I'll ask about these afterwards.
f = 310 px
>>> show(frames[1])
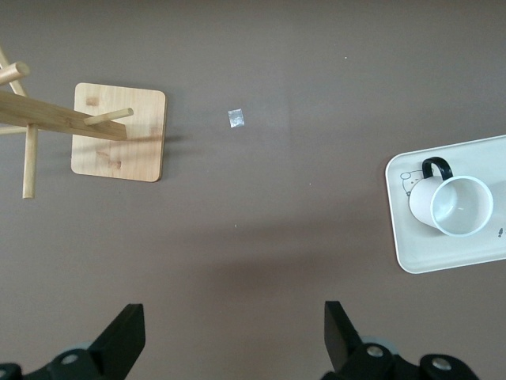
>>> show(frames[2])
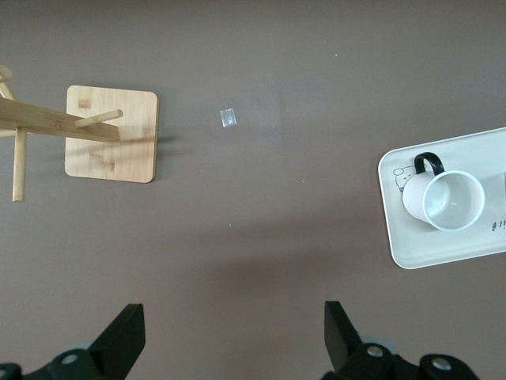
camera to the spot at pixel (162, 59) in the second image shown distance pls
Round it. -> Roughly 21 inches.
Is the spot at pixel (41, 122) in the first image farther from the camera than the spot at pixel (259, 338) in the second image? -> No.
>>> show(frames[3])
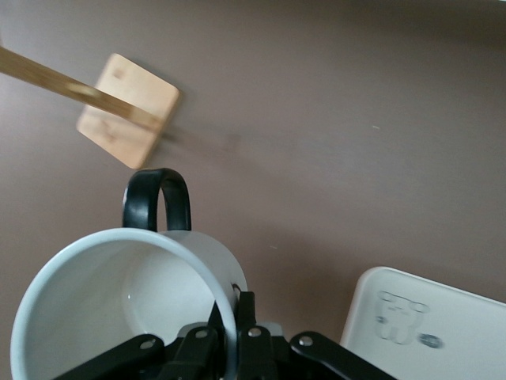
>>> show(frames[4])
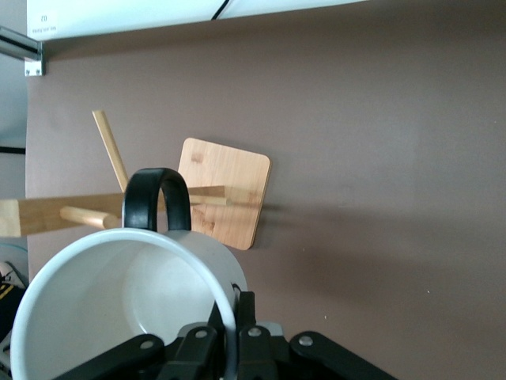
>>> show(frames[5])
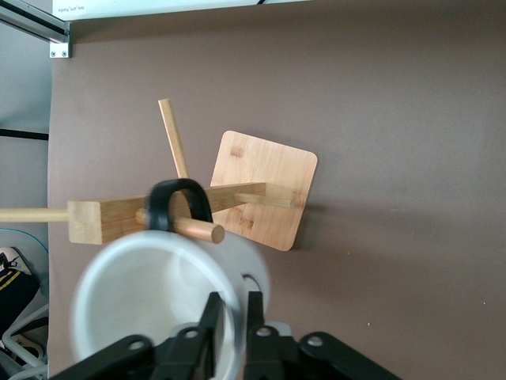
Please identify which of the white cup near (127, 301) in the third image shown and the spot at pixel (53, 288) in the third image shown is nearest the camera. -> The spot at pixel (53, 288) in the third image shown.
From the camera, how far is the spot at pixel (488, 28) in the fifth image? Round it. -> Roughly 15 inches.
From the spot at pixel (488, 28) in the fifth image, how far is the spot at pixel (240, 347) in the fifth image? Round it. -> Roughly 19 inches.
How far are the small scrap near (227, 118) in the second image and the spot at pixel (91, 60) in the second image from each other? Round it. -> Roughly 10 inches.
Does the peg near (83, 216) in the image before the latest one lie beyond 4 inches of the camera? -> Yes.
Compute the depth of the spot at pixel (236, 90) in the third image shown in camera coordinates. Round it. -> Roughly 19 inches.
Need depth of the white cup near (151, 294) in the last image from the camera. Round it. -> Roughly 8 inches.
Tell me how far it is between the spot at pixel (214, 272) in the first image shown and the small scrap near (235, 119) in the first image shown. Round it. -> Roughly 11 inches.
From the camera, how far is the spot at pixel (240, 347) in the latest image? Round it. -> Roughly 6 inches.
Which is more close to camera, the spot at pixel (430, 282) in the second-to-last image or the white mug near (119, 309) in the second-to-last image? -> The white mug near (119, 309) in the second-to-last image.
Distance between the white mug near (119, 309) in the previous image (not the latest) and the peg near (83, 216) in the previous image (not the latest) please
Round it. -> Roughly 3 inches.
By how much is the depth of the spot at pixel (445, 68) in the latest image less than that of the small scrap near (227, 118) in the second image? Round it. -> 5 inches.
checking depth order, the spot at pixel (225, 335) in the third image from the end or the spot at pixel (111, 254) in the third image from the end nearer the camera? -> The spot at pixel (225, 335) in the third image from the end.
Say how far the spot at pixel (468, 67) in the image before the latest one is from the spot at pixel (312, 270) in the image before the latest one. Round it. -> Roughly 14 inches.
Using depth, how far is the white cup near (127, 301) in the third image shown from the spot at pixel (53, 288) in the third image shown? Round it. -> Roughly 2 inches.
